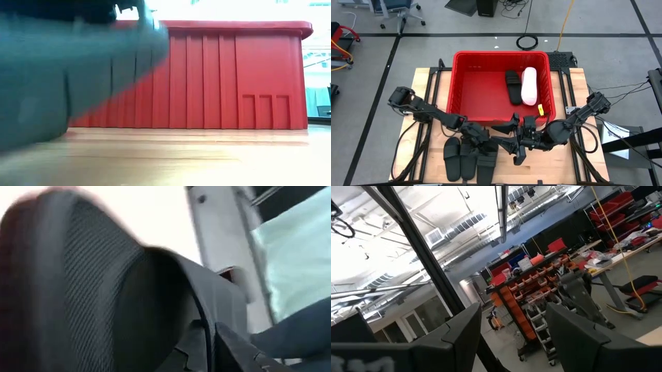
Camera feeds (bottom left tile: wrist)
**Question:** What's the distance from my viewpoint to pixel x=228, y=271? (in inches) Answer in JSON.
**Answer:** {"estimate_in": 10.6}

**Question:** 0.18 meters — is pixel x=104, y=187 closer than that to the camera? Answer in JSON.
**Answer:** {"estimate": false}

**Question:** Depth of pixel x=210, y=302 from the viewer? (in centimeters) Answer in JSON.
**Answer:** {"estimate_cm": 11.0}

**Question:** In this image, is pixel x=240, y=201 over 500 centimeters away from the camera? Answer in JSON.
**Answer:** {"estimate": false}

